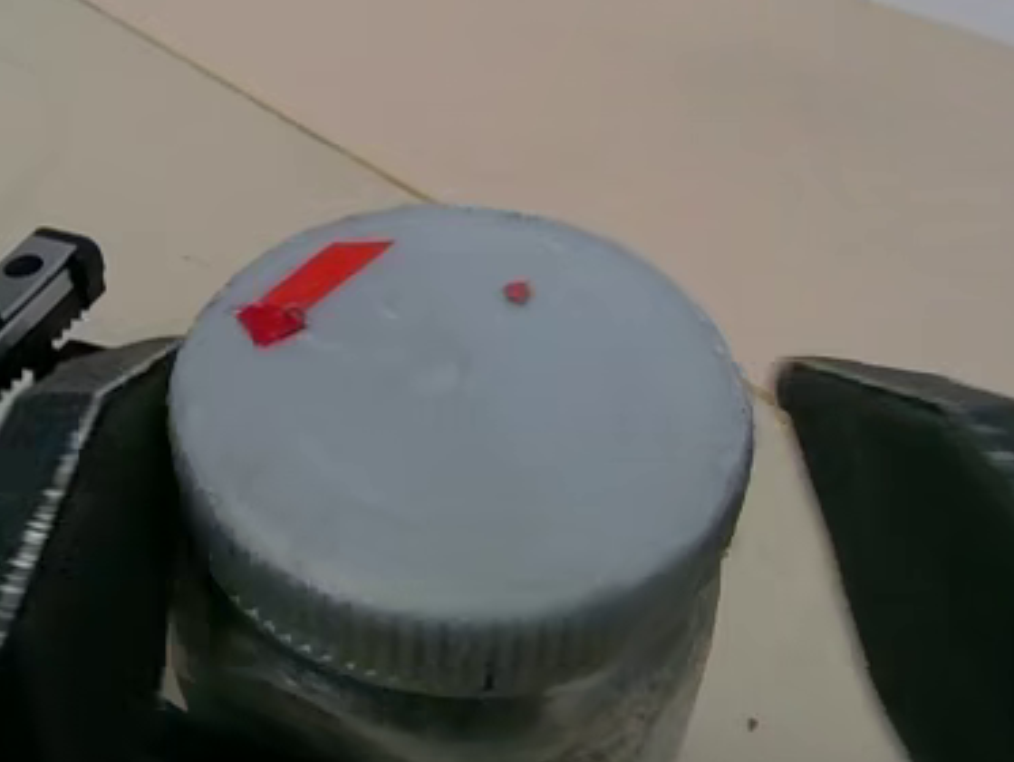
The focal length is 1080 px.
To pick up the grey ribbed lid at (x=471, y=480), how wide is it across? Approx. 4.4 centimeters.
